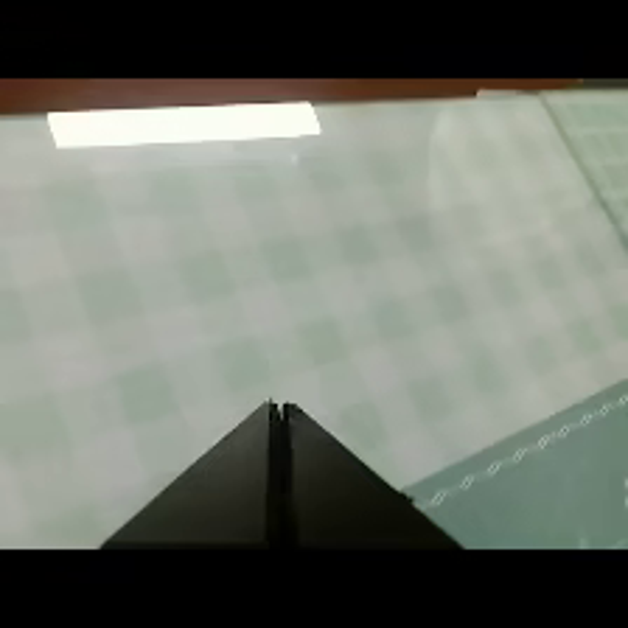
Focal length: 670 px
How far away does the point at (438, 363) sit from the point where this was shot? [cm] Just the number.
57.5
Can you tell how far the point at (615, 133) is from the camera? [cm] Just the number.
86.2
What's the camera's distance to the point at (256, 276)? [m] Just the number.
0.526
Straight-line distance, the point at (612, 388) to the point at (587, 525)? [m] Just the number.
0.151
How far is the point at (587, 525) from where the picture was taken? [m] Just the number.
0.581
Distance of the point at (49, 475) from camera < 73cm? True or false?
true
